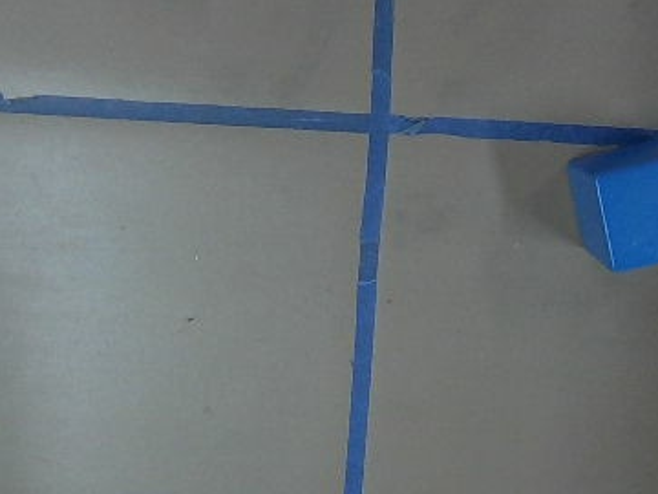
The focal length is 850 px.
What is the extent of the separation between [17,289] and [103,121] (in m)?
0.102

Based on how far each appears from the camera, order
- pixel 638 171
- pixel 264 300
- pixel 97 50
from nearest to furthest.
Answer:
pixel 638 171, pixel 97 50, pixel 264 300

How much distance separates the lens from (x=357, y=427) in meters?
0.471

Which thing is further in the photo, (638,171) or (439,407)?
(439,407)

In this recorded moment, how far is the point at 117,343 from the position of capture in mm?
461

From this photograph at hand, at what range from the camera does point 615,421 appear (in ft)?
1.540

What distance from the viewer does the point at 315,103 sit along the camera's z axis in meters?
0.431

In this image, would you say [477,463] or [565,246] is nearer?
[565,246]

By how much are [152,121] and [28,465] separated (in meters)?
0.203

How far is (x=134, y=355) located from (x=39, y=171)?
0.109 meters

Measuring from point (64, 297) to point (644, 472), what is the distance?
33.2 cm

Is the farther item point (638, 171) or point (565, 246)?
point (565, 246)

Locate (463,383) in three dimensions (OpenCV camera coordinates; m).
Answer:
(0.073, 0.074, 0.465)

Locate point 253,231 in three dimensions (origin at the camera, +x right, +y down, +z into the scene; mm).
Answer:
(-40, -8, 446)

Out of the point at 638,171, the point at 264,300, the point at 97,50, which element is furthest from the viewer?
the point at 264,300

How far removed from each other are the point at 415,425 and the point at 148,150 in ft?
0.675

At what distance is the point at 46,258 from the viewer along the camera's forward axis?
450mm

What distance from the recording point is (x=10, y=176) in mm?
440

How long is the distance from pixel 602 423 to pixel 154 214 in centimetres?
26.8

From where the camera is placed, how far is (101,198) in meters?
0.443

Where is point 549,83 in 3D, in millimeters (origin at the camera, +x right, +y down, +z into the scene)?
(112, -83, 428)

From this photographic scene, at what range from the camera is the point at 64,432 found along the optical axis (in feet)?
1.550

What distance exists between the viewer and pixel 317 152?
0.437 meters
